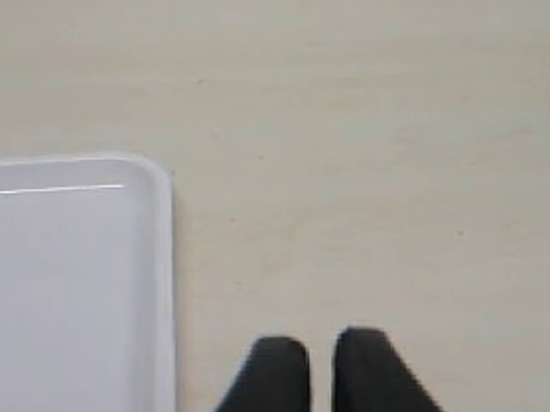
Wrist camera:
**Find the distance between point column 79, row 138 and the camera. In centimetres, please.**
about 51.9 cm

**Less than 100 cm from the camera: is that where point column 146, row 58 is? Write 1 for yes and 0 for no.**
1

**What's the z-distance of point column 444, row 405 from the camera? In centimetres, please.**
about 37.0 cm

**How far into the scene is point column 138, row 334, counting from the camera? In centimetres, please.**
about 40.1 cm

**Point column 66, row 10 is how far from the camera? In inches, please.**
about 25.4 in

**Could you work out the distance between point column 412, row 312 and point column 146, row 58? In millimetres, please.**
about 265 mm

